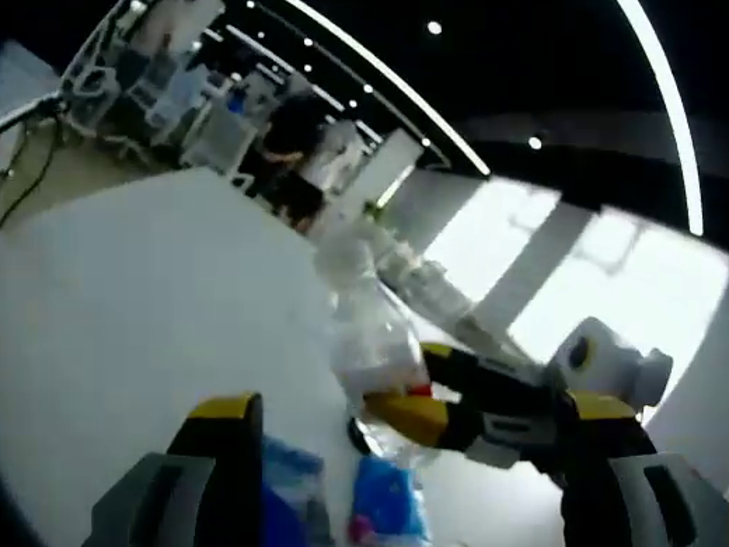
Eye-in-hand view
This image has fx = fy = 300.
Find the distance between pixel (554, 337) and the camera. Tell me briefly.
Its depth is about 2.17 m.
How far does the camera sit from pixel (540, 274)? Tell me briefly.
I'd estimate 2.65 m.
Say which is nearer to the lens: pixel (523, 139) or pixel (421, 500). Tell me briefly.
That's pixel (421, 500).
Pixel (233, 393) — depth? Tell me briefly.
Roughly 0.29 m from the viewpoint.
